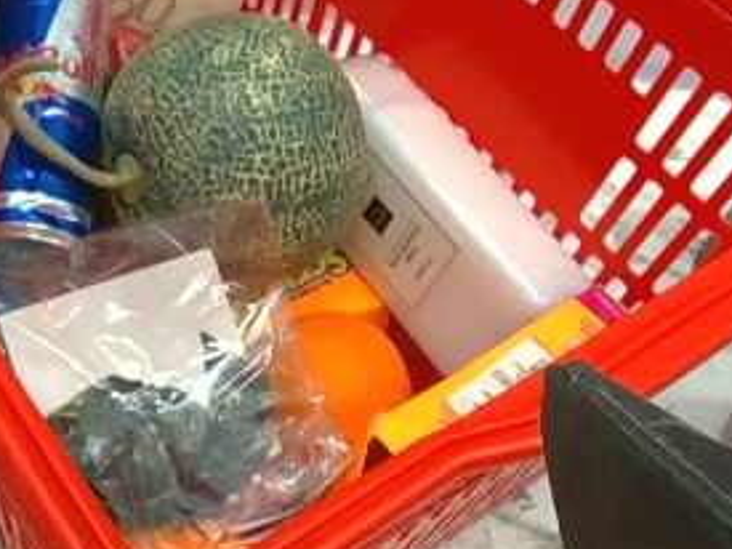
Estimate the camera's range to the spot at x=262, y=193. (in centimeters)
Around 41.4 centimeters.
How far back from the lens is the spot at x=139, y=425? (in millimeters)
I'd estimate 396 millimeters.
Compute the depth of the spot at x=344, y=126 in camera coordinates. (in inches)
It's roughly 17.2 inches from the lens.
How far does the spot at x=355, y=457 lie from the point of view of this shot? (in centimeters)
It's roughly 42.7 centimeters from the lens.
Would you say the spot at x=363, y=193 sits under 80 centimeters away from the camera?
Yes.
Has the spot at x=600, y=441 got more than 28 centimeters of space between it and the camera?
No.
